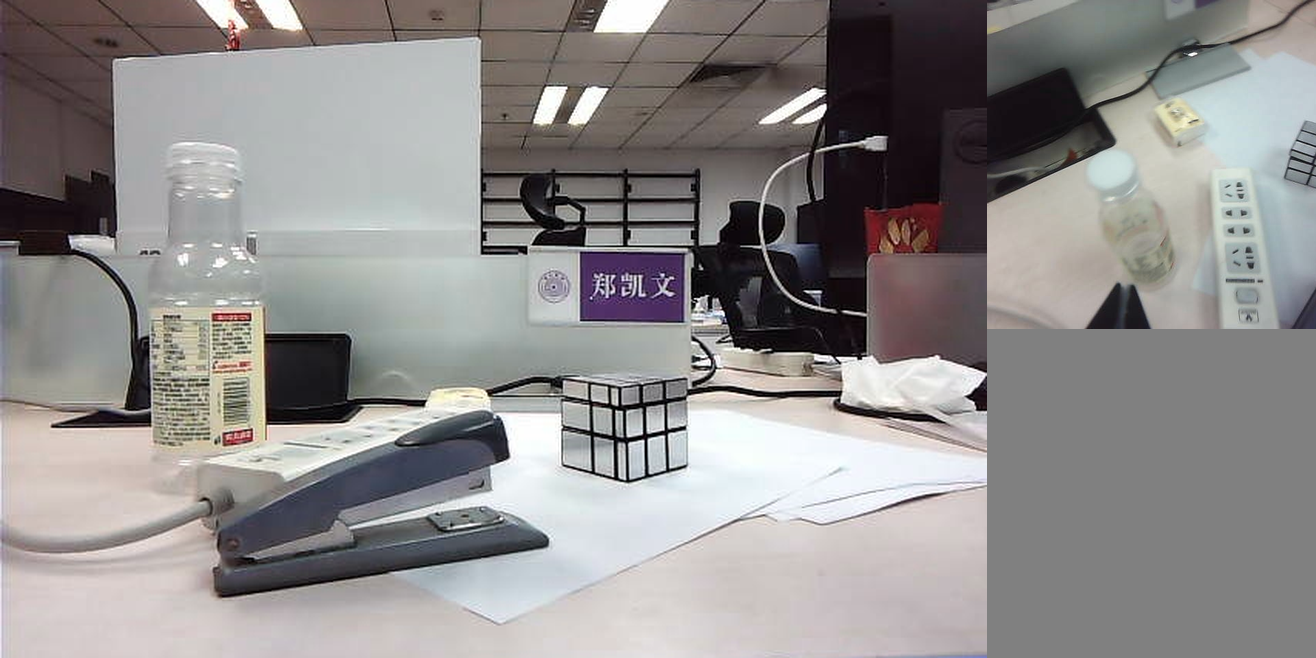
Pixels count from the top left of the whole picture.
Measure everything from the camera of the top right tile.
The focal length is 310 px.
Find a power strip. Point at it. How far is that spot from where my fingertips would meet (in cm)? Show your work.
Where the fingertips would meet: pixel (1124, 289), depth ≈ 9.5 cm
Power strip: pixel (1240, 241), depth ≈ 35.0 cm
Ahead = object depth − fingertip depth = 35.0 − 9.5 = 25.5 cm
Right of the fingertips ≈ 10.5 cm
Down from the fingertips ≈ 4.8 cm
Distance = √(ahead² + right² + down²) = √(25.5² + 10.5² + 4.8²) = 28.0 cm
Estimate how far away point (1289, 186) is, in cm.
42.6
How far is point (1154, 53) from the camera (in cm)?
61.4
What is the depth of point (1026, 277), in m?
0.398
